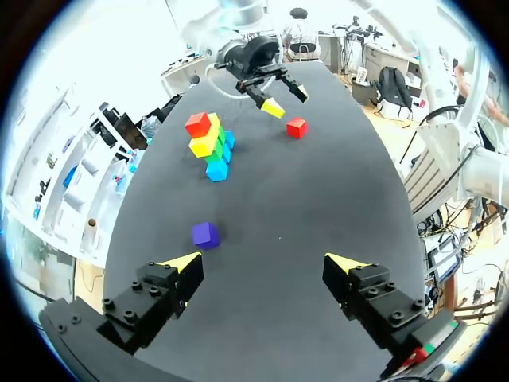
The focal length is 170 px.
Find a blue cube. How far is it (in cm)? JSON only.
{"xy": [216, 171], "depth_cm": 29.3}
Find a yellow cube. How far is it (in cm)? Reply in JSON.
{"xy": [202, 146], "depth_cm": 25.2}
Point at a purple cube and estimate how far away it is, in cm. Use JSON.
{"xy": [205, 235], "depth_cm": 22.9}
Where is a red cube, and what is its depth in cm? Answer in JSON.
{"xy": [199, 123], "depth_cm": 23.0}
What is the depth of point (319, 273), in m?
0.198
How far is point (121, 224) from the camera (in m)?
0.323
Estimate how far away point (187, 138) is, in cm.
42.8
